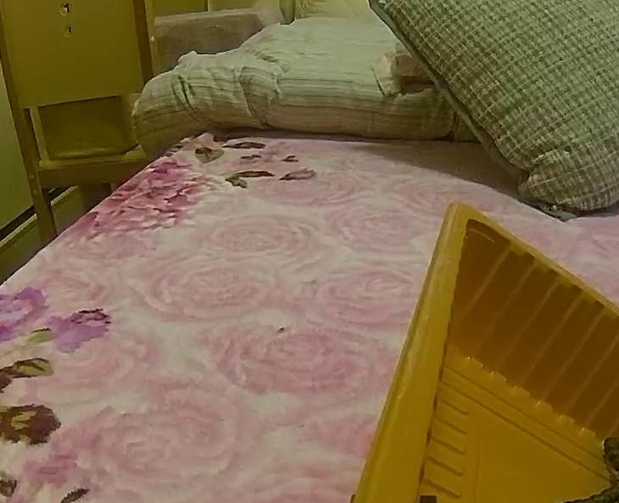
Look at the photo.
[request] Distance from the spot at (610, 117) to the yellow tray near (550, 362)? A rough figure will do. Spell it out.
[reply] nineteen inches
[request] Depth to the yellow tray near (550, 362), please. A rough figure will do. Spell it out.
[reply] thirteen inches
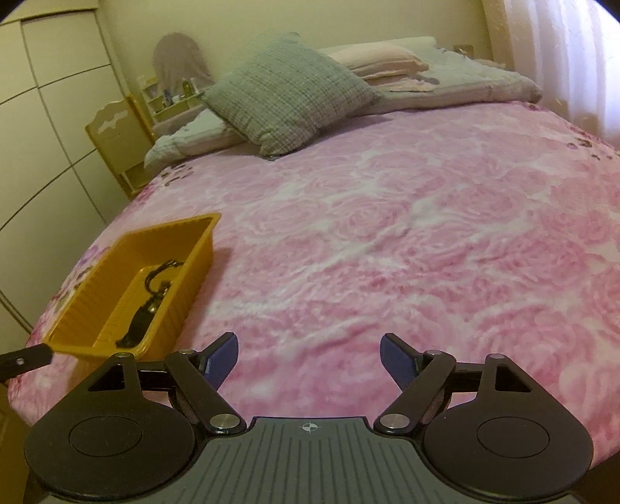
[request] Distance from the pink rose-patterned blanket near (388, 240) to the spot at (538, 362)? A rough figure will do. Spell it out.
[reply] ten inches
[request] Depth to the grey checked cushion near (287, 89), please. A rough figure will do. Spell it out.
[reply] twenty-eight inches
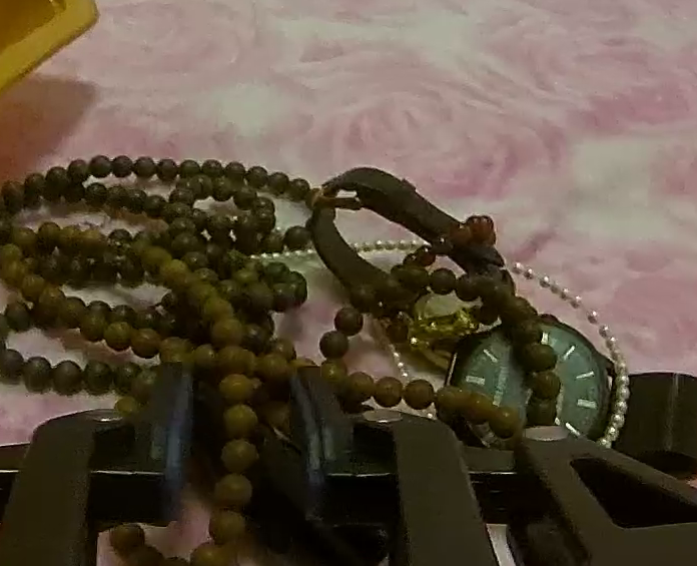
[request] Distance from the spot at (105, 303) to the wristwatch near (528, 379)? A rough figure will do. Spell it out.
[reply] five inches
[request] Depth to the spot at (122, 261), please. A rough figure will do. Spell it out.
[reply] nine inches
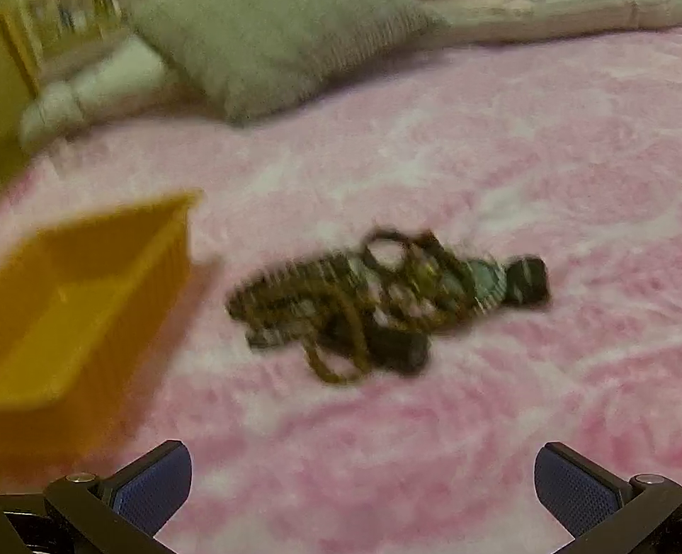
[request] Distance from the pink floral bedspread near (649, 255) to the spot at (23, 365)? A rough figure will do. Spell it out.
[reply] twenty inches
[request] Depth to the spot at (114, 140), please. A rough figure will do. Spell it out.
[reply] thirty-eight inches
